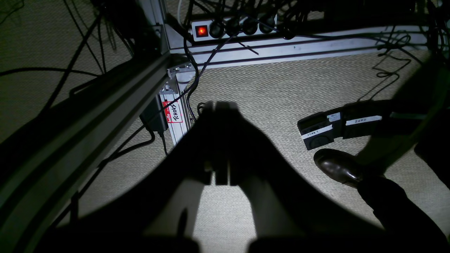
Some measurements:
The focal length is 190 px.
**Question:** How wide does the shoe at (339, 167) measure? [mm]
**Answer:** I'd estimate 112 millimeters.

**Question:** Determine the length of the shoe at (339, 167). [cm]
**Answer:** 19.3 centimeters.

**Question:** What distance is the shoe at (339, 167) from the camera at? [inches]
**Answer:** About 28.1 inches from the camera.

